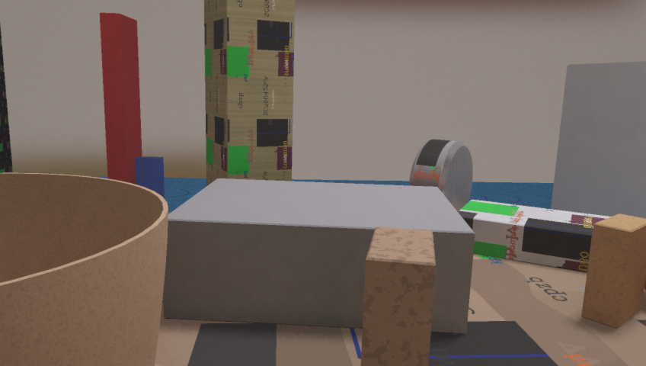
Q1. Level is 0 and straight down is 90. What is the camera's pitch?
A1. ~11°.

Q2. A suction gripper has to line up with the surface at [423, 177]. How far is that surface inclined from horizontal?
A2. ~74°.

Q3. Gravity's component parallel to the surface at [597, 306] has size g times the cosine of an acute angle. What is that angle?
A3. ~0°.

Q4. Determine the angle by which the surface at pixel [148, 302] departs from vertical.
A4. ~6°.

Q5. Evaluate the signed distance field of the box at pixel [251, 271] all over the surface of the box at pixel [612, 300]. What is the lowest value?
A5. ~7.7 cm.

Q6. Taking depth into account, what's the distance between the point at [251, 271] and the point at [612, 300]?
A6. ~21.2 cm.

